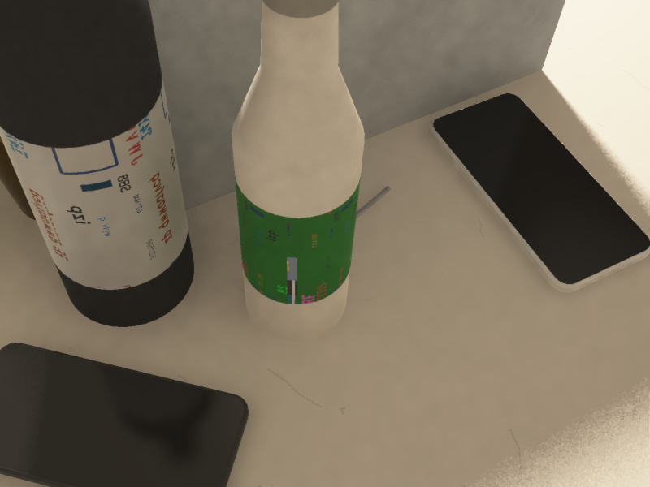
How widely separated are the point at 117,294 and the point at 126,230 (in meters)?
0.05

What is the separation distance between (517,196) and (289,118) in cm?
23.4

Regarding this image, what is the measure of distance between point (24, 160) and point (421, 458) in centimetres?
24.4

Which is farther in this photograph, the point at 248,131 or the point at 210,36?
the point at 210,36

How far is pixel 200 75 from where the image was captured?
0.42 meters

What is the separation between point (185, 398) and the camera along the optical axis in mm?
419

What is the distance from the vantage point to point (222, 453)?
40.2 centimetres

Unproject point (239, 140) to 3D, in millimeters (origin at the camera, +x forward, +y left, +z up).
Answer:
(344, 37, 45)

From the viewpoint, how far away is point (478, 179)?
516 mm

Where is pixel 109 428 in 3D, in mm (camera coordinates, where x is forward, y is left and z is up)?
(407, 111, -95)

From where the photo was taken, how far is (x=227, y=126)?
1.524 ft

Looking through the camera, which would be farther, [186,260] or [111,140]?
[186,260]

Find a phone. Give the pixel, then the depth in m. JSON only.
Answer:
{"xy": [539, 192], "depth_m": 0.512}

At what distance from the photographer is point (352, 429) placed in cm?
42.1

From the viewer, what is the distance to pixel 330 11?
29.1 centimetres

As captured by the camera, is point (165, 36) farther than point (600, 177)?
No

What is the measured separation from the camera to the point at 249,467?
407 mm

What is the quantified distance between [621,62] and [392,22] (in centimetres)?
22.8
